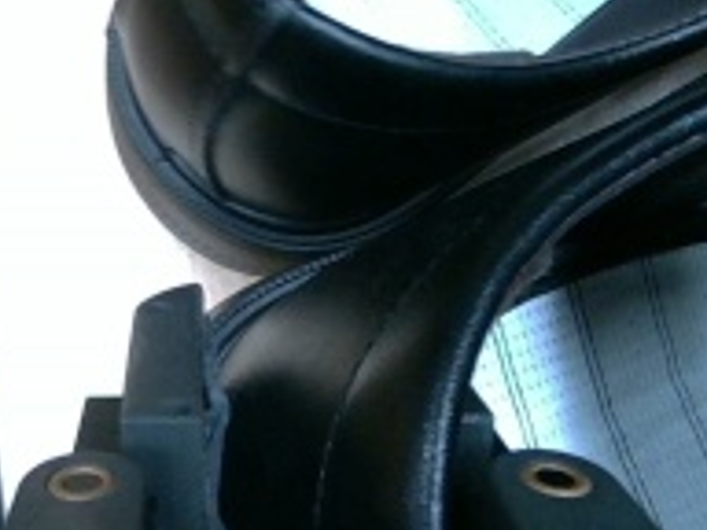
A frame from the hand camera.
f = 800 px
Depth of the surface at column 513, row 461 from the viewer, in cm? 7.7 centimetres
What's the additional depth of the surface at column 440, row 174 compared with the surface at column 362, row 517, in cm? 4.2 centimetres
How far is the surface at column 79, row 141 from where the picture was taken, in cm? 18.4 centimetres
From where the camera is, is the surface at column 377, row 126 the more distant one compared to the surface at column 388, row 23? no
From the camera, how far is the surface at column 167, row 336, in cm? 8.9 centimetres
